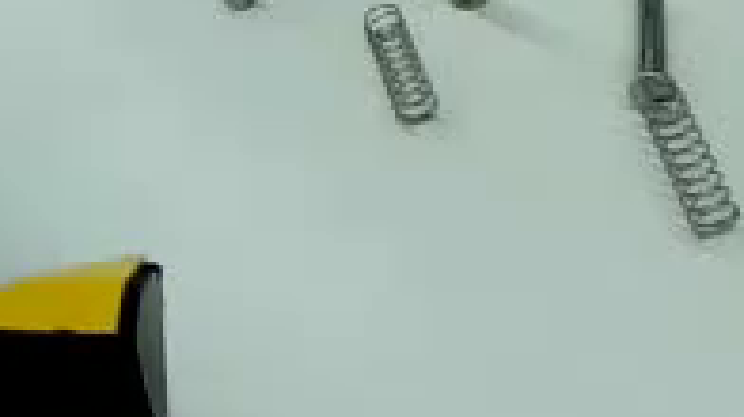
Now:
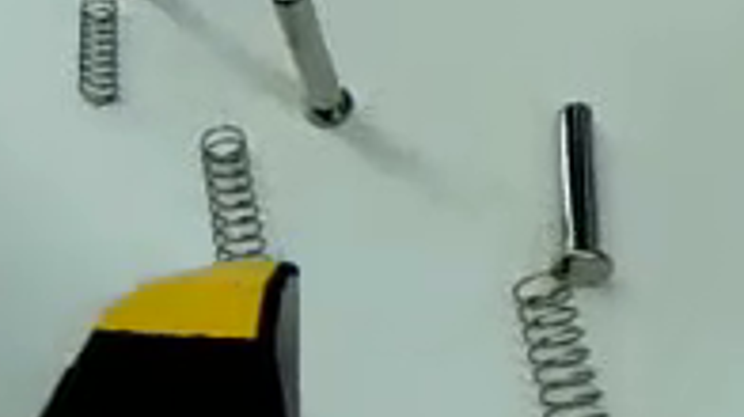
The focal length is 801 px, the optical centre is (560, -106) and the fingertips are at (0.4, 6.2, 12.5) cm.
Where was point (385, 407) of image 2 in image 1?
[538, 218]
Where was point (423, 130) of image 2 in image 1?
[560, 11]
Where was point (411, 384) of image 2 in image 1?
[566, 192]
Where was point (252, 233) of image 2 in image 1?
[424, 90]
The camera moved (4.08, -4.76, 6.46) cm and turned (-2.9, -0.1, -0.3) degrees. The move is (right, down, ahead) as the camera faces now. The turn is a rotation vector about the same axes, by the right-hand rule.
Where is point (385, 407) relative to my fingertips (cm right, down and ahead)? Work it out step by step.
Same point in image 1: (538, 218)
Lens distortion: too large to triangulate
Depth by eye ≈ 17.3 cm
Right of the camera ≈ -4.5 cm
Down from the camera ≈ 13.3 cm
Offset = (right, down, depth) - fingertips = (-4.5, 13.3, 17.3) - (0.4, 6.2, 12.5) = (-4.9, 7.1, 4.8) cm
Between the fingers? no
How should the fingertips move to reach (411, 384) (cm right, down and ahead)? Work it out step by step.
Same point in image 1: (566, 192)
Lens distortion: too large to triangulate
Depth by eye ≈ 17.9 cm
Right of the camera ≈ -3.9 cm
Down from the camera ≈ 12.9 cm
Offset = (right, down, depth) - fingertips = (-3.9, 12.9, 17.9) - (0.4, 6.2, 12.5) = (-4.3, 6.7, 5.4) cm
Between the fingers? no
